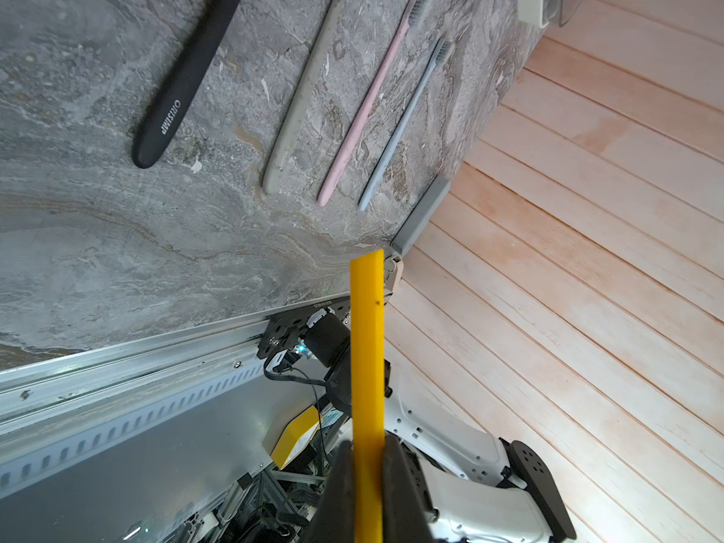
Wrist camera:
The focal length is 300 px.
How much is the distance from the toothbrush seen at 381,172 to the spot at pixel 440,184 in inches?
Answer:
Straight line: 7.4 inches.
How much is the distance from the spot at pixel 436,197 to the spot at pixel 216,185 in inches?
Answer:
Straight line: 14.9 inches.
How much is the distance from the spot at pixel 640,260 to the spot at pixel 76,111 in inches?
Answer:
Straight line: 28.6 inches.
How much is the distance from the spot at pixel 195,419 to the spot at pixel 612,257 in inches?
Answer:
Straight line: 27.9 inches.
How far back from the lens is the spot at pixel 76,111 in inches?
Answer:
The depth is 5.6 inches.
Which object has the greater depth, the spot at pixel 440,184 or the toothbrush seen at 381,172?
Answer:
The spot at pixel 440,184 is further away.
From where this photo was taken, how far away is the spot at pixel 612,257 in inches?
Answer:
It's 21.3 inches away.
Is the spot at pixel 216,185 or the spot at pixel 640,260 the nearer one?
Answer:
The spot at pixel 216,185 is nearer the lens.
